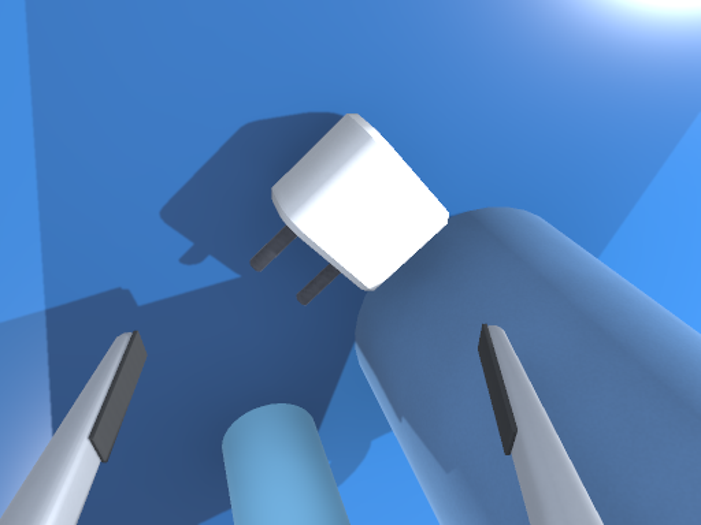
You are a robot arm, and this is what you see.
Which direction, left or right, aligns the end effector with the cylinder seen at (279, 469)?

left

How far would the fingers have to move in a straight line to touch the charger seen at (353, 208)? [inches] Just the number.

1.4

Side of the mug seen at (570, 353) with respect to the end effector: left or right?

right

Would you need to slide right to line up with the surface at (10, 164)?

no

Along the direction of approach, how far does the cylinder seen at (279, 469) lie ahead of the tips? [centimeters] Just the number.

0.6

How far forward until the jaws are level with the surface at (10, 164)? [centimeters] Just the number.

2.8

